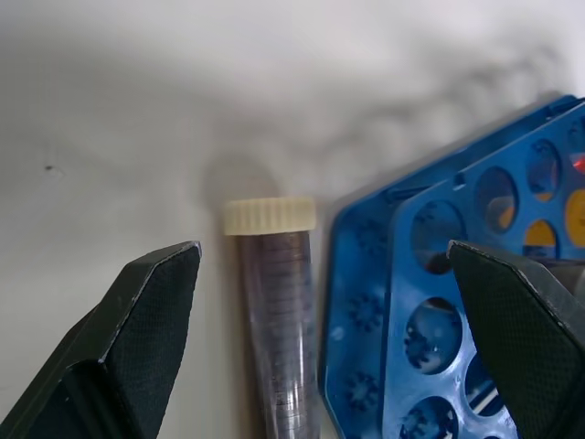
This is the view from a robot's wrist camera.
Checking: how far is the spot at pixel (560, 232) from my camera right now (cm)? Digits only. 17.5
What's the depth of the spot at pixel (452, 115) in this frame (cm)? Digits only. 19.7
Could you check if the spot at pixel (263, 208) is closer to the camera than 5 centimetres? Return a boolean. False
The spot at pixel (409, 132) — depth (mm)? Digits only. 183
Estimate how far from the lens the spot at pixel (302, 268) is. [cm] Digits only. 13.3
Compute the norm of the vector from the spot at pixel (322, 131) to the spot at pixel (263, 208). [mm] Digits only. 55
